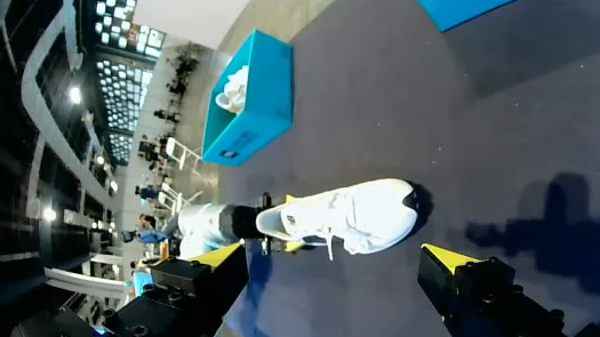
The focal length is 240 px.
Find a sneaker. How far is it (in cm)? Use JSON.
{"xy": [369, 216], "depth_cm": 30.9}
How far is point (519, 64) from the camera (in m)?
0.241
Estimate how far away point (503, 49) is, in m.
0.259
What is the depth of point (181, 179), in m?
5.449
